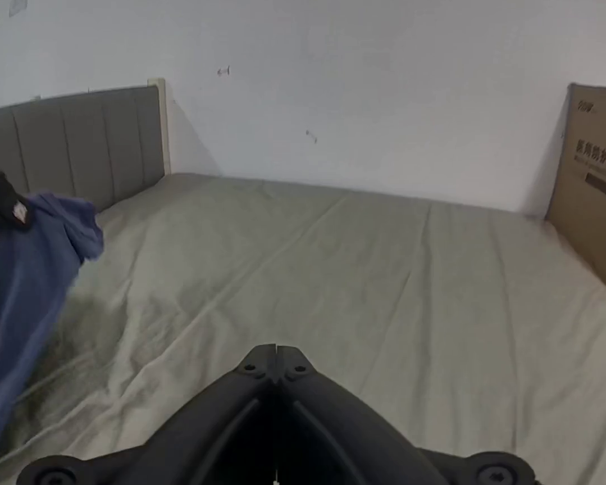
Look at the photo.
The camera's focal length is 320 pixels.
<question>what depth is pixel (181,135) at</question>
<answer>Pixel (181,135) sits about 117.0 cm away.</answer>
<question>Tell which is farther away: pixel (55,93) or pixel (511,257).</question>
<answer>Pixel (55,93), it's more distant.</answer>
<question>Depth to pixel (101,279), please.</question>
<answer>I'd say 53.6 cm.</answer>
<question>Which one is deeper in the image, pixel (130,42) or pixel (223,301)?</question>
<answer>Pixel (130,42) is the more distant one.</answer>
